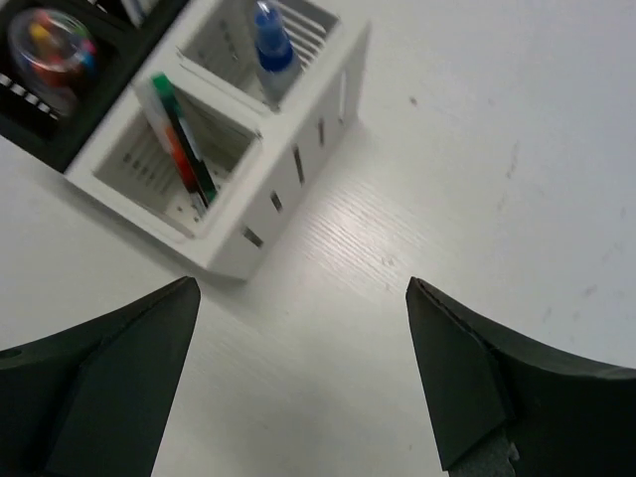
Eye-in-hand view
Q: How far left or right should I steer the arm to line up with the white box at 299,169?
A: left: 0.9 cm
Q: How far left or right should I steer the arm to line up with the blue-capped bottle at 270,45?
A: left: 2.3 cm
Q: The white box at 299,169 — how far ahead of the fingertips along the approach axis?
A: 14.4 cm
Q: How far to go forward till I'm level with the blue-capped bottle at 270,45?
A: 15.9 cm
